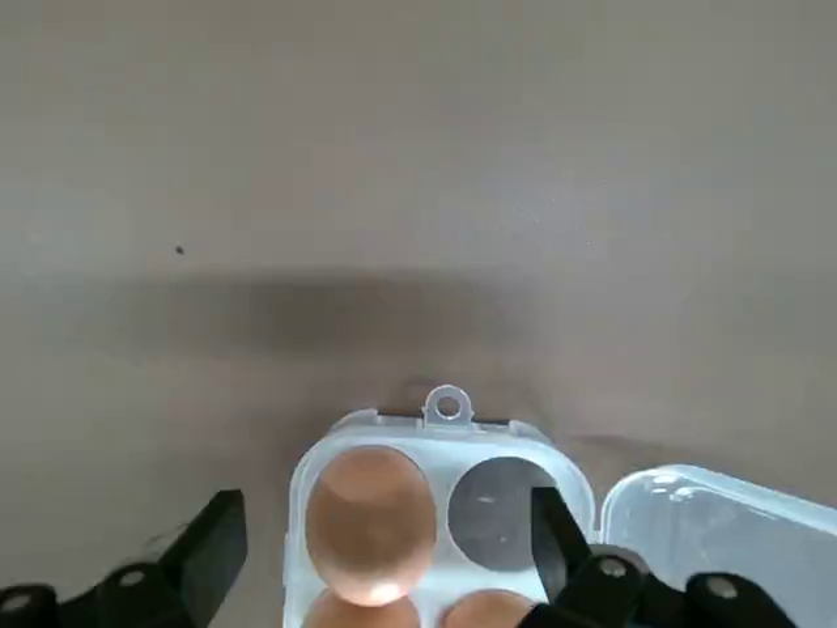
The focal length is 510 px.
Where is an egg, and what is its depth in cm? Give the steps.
Pixel: (368, 525)
Opposite edges: (305, 526), (436, 526)
Span in the image = 436 - 305 = 131 px
True span ≈ 4.1 cm
Distance from the camera = focal length × true span / span in the image = 510 × 4.1 / 131 = 16.0 cm
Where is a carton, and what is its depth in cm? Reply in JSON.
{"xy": [438, 525], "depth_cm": 17.5}
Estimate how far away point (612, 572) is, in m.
0.095
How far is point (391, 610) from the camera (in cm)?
16.5
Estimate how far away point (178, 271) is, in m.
0.201
